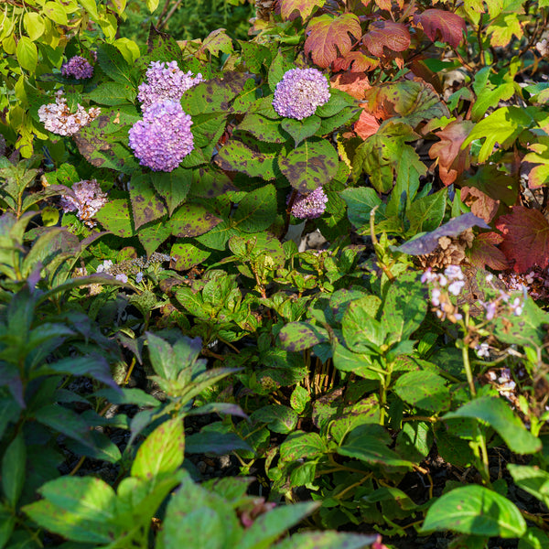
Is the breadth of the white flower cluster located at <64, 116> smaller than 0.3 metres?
yep
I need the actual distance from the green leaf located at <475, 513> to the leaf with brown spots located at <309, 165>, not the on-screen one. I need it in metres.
0.8
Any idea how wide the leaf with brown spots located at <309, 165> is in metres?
0.1
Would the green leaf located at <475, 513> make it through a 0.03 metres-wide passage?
nope
